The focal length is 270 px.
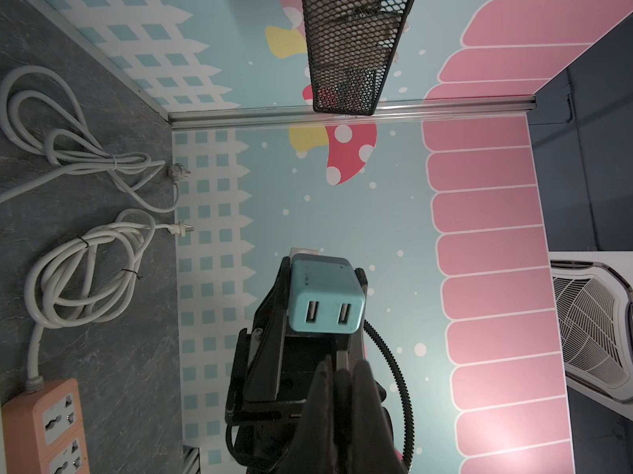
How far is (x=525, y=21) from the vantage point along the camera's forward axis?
436mm

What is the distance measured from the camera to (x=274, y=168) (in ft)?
2.277

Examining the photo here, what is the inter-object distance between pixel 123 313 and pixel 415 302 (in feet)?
1.936

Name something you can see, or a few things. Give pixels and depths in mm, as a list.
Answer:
- teal charger (326, 299): 145 mm

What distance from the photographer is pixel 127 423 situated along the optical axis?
17.61 inches

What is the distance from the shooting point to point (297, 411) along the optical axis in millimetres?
181

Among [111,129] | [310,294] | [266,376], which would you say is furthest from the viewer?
[111,129]

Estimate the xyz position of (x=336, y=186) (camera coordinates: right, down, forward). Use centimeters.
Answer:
(5.5, -12.4, 68.4)

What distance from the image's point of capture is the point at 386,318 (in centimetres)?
65.2

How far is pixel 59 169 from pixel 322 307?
0.374 meters

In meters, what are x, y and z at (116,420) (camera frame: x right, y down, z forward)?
(-0.292, 0.253, 0.428)

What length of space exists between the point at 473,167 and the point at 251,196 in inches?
23.31

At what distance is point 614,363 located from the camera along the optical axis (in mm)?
1360

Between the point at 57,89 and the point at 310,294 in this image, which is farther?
the point at 57,89

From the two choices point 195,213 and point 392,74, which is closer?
point 392,74

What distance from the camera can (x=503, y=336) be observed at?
0.637 meters

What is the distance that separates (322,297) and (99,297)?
370mm

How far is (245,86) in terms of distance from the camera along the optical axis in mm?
591
